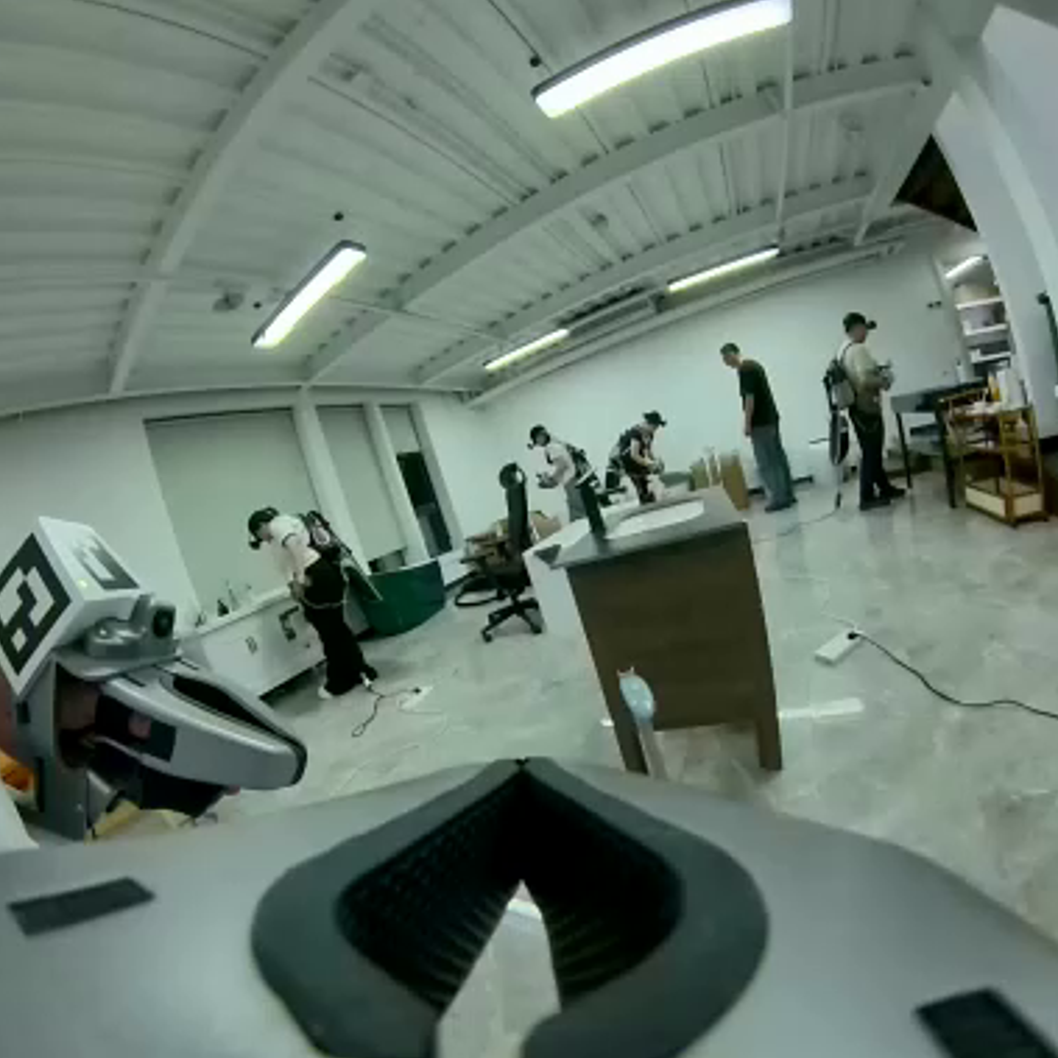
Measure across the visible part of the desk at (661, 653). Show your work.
Physical size ≈ 44.1 cm
Edge pixels: (597, 667), (766, 631)
Apparent size = √((766 - 597)² + (667 - 631)²) = 173 px
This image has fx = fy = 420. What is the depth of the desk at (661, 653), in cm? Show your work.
Depth = focal length × physical size / apparent size = 420 × 44.1 / 173 = 107.1 cm
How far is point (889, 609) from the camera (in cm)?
150.2
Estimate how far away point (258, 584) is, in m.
3.115
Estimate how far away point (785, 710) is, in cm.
123.2
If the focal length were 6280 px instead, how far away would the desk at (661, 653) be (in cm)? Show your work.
Depth = focal length × physical size / apparent size = 6280 × 44.1 / 173 = 1600.9 cm
